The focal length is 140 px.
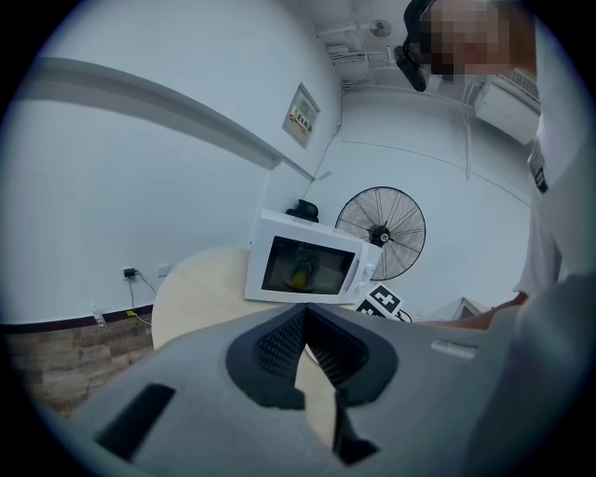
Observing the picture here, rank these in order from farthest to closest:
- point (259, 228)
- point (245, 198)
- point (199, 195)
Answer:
point (245, 198) > point (199, 195) > point (259, 228)

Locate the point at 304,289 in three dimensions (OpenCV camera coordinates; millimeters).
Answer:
(13, 167, 432)

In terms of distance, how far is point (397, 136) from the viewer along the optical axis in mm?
1315

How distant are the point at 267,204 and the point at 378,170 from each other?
1.342m

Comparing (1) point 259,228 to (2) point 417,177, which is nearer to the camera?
(1) point 259,228

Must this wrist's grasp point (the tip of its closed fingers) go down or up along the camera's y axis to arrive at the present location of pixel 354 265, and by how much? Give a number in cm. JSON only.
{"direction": "down", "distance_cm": 4.3}

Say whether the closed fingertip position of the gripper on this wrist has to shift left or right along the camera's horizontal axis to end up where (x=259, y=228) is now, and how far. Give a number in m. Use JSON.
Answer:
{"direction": "left", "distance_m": 0.110}

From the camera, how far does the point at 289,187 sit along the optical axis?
4.962 ft

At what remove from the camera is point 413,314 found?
4.154 feet

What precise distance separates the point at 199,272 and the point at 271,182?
43.23 inches

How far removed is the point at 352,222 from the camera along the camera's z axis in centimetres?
115.2

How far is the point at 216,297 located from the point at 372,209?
120.6cm

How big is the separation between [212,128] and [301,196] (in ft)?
3.925

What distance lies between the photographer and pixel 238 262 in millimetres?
596

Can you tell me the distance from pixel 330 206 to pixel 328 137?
37.60 inches

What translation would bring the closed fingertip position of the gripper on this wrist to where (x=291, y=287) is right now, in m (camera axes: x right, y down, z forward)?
(-0.038, 0.101, 0.304)

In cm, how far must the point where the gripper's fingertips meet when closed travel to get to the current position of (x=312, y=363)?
26.7

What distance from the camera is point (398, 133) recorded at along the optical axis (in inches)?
51.32

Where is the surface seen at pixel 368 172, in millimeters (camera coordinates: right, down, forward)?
(813, -772, 1521)

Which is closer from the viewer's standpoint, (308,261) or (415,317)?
(308,261)

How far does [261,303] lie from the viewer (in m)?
0.398

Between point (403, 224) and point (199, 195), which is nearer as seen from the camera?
point (199, 195)

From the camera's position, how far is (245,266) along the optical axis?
574mm

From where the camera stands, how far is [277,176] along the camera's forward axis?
4.371 ft

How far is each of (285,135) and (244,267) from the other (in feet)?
3.888

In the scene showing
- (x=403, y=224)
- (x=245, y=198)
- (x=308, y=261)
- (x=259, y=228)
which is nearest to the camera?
(x=259, y=228)

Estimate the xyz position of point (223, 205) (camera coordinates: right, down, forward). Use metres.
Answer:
(-0.633, -0.259, 1.064)
